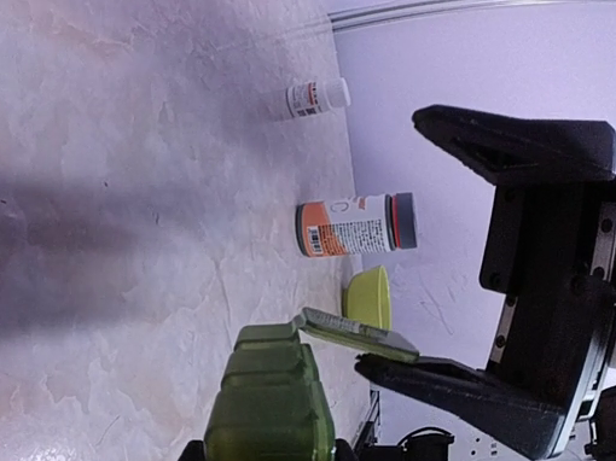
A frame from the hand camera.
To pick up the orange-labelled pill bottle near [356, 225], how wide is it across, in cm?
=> 4.9
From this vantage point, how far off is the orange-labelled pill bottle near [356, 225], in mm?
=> 369
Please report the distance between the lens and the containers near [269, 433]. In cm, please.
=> 7.2
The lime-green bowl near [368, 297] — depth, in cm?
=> 51.2
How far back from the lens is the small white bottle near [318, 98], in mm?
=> 400
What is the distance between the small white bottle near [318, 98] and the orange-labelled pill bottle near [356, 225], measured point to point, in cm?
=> 13.3
